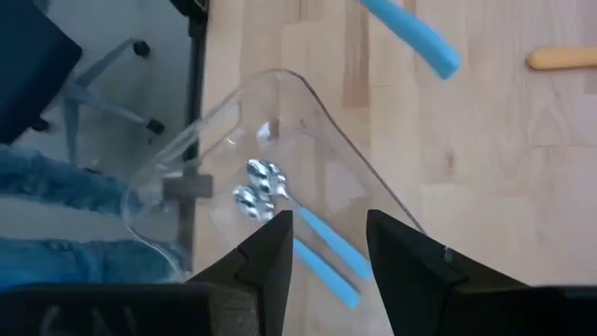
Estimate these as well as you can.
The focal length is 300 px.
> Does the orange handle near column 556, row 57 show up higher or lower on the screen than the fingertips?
higher
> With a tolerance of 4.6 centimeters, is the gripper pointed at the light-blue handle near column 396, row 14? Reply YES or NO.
NO
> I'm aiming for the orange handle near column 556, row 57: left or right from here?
right
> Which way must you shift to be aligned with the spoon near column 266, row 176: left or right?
left
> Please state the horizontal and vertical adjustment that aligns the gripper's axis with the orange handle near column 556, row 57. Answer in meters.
right 0.22 / up 0.06
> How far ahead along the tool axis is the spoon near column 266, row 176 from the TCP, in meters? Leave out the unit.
0.18
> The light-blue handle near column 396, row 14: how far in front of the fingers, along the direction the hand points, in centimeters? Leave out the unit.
11
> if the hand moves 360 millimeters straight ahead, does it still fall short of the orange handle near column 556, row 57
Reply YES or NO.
NO
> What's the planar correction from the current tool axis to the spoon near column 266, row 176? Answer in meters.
left 0.04 / down 0.06
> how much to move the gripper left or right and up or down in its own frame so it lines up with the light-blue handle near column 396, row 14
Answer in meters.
right 0.05 / up 0.08
